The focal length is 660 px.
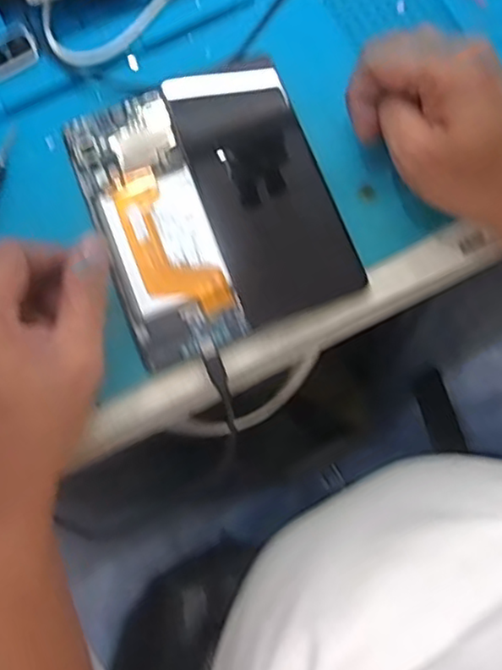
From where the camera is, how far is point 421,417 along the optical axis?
553 millimetres

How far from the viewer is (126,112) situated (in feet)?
1.254

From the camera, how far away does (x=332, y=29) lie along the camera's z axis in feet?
1.307

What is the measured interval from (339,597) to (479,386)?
237 mm

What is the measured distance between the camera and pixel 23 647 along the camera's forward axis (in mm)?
345

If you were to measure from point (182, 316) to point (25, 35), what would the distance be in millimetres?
204

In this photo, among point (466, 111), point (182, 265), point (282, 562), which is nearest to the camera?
point (466, 111)

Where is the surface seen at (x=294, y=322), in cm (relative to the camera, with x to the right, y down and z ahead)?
(2.4, -1.0, 39.0)

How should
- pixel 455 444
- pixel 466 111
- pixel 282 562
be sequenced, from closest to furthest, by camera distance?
pixel 466 111 → pixel 282 562 → pixel 455 444

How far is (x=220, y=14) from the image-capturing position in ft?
1.291

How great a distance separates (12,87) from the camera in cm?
38.2

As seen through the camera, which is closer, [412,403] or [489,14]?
[489,14]

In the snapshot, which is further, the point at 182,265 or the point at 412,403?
the point at 412,403

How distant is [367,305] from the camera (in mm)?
389

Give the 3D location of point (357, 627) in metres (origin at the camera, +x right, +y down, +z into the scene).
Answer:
(0.050, 0.135, 0.351)

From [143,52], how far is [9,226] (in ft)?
0.452

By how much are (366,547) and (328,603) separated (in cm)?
3.8

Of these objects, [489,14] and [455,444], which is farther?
[455,444]

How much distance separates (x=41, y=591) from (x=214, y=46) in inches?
12.66

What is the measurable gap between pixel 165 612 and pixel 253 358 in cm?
22.7

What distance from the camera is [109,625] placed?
0.573 meters

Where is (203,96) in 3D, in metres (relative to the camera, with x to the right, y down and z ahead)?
(-0.054, -0.270, 0.702)

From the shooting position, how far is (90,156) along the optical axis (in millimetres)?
379
